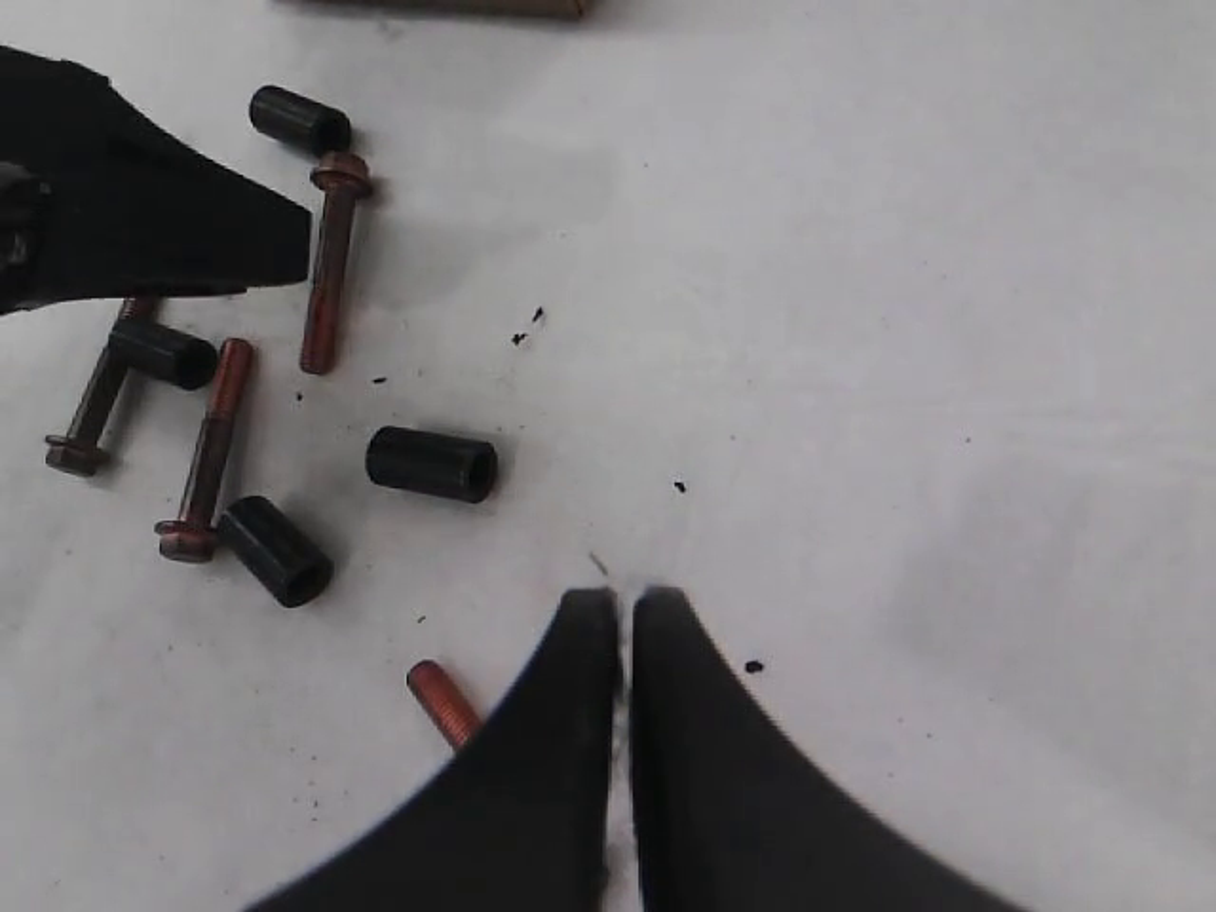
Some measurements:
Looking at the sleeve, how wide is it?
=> 0.018 m
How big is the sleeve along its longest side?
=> 0.039 m
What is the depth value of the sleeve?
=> 0.265 m
